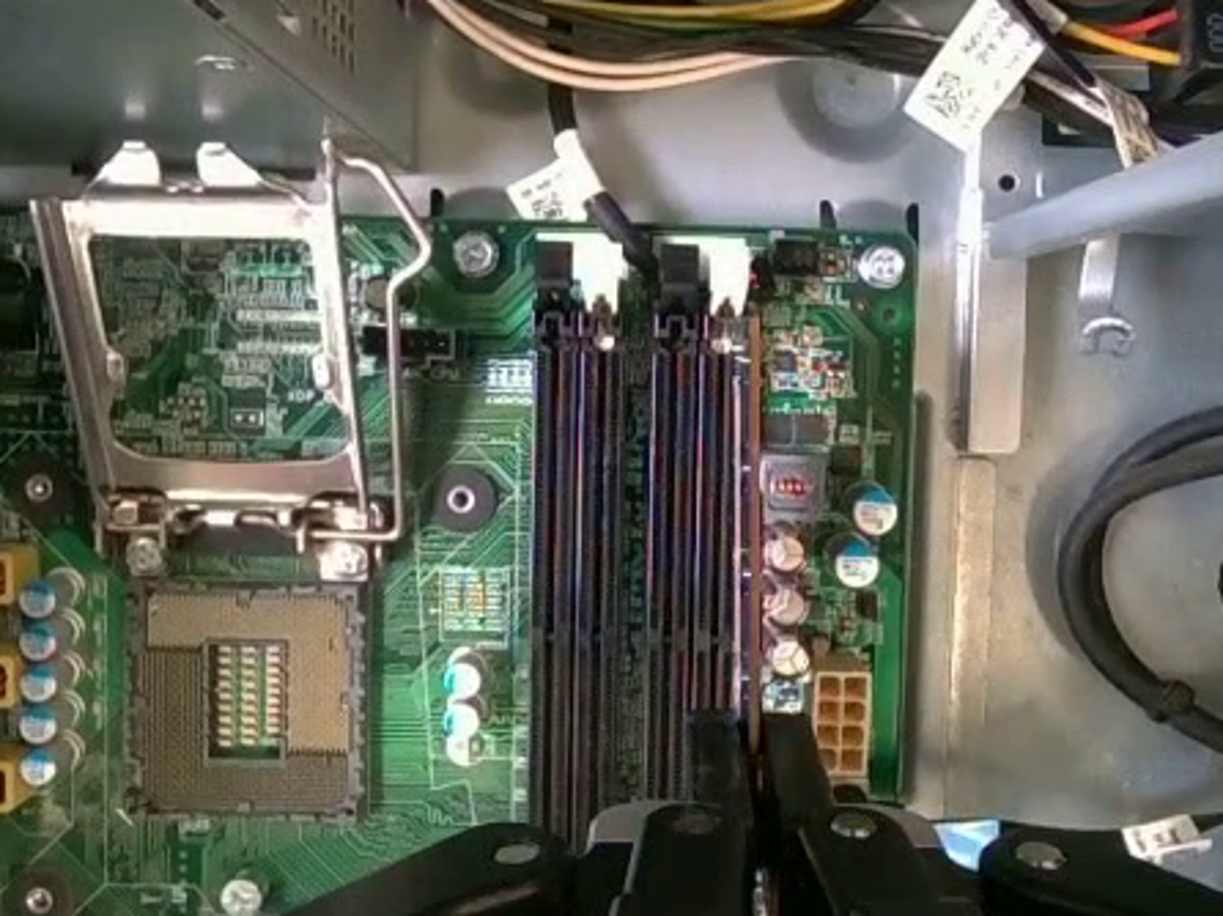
From the CPU socket at (237, 687), how far is the ram at (752, 538)?
(1) 2.3 inches
(2) 1.4 inches
(3) 3.8 inches
(4) 6.2 inches
-> (3)
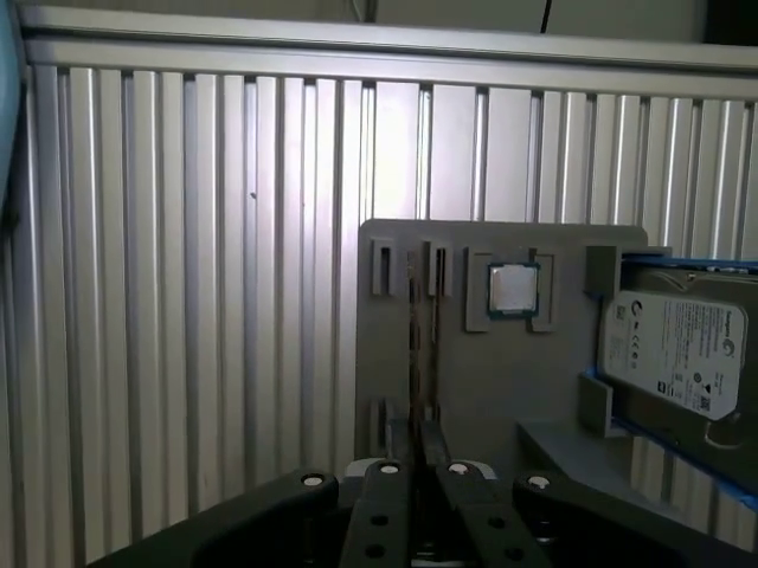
From the processor chip at (513, 289), how far is the ram at (412, 349)?
(1) 6.1 inches
(2) 3.1 inches
-> (2)
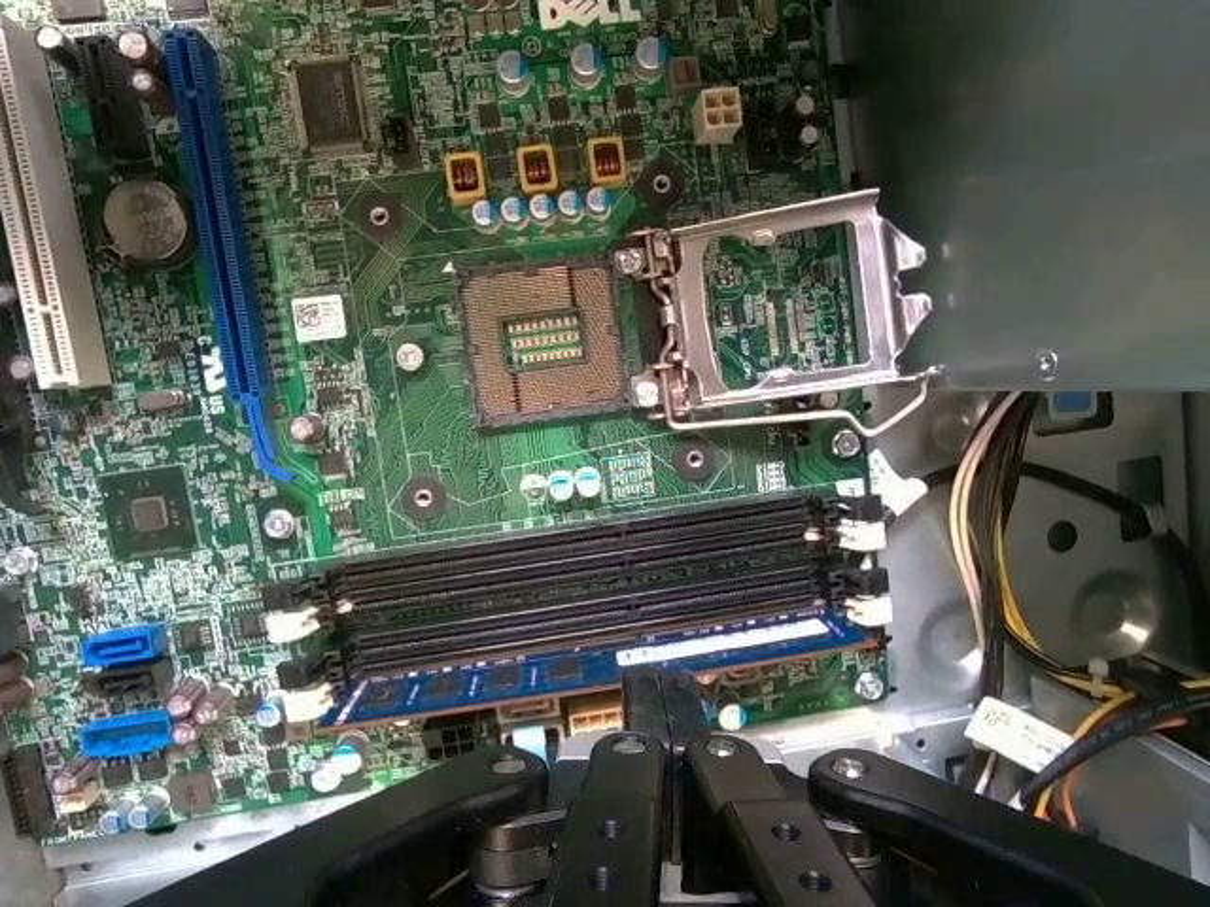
From the empty CPU socket at (543, 341), how far is the ram at (588, 669)?
(1) 6.5 inches
(2) 3.4 inches
-> (2)
